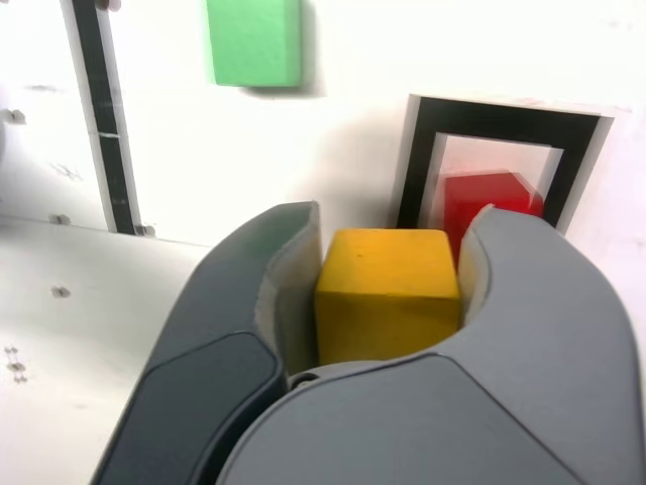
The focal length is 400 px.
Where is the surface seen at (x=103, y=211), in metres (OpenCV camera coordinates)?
(-0.149, -0.022, 0.269)

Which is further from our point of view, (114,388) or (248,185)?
(114,388)

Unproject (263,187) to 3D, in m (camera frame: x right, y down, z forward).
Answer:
(-0.035, -0.034, 0.244)

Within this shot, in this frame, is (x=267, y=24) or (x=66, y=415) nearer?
(x=267, y=24)

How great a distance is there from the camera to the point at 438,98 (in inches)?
8.17

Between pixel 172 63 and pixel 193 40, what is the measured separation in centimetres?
1.8

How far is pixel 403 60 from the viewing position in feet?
0.66

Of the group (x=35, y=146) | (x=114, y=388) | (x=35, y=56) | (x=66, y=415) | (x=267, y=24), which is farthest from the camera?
(x=66, y=415)

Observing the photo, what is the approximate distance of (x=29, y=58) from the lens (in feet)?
0.75

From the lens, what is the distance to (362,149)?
0.23m

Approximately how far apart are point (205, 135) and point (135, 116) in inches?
1.72

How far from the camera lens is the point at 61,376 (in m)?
0.36

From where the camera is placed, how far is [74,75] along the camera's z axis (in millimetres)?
228

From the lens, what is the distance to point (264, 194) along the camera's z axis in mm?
246

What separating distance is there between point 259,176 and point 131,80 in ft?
0.30

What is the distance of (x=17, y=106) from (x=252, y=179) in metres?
0.15

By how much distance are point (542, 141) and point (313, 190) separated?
0.13 metres

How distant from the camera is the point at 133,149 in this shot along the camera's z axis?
245 mm

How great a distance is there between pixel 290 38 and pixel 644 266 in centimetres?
23.9

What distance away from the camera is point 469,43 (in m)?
0.19

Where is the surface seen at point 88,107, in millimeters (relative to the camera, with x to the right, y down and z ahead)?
(-140, -82, 236)

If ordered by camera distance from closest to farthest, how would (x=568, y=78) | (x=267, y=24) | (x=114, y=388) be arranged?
(x=267, y=24) → (x=568, y=78) → (x=114, y=388)
